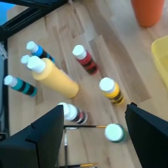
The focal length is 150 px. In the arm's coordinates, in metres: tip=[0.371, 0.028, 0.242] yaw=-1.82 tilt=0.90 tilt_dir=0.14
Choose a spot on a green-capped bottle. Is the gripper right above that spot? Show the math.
Green-capped bottle: pixel (114, 133)
Where the gripper would land: (139, 140)
Offset right in the picture ≈ -0.026 m
Offset up in the picture ≈ 0.004 m
Picture right, in the arm's axes = (cos(yaw), sin(yaw)) = (cos(-1.82), sin(-1.82)) = (-0.247, -0.969)
Picture up, in the arm's axes = (-sin(yaw), cos(yaw)) = (0.969, -0.247)
Move = offset right × picture right + offset up × picture up = -0.026 × (-0.247, -0.969) + 0.004 × (0.969, -0.247) = (0.010, 0.024) m
New position = tip + move = (0.371, 0.028) + (0.010, 0.024) = (0.381, 0.052) m
Length of the move = √(0.010² + 0.024²) = 0.026 m
Lined up (within 0.02 m)? 0.026 ≥ 0.02, so no
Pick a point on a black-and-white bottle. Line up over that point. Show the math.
Black-and-white bottle: pixel (72, 112)
Where the gripper would land: (139, 140)
Offset right in the picture ≈ -0.114 m
Offset up in the picture ≈ 0.051 m
Picture right, in the arm's axes = (cos(yaw), sin(yaw)) = (cos(-1.82), sin(-1.82)) = (-0.247, -0.969)
Picture up, in the arm's axes = (-sin(yaw), cos(yaw)) = (0.969, -0.247)
Move = offset right × picture right + offset up × picture up = -0.114 × (-0.247, -0.969) + 0.051 × (0.969, -0.247) = (0.078, 0.098) m
New position = tip + move = (0.371, 0.028) + (0.078, 0.098) = (0.449, 0.126) m
Length of the move = √(0.078² + 0.098²) = 0.125 m
Already lined up (within 0.02 m)? 0.125 ≥ 0.02, so no
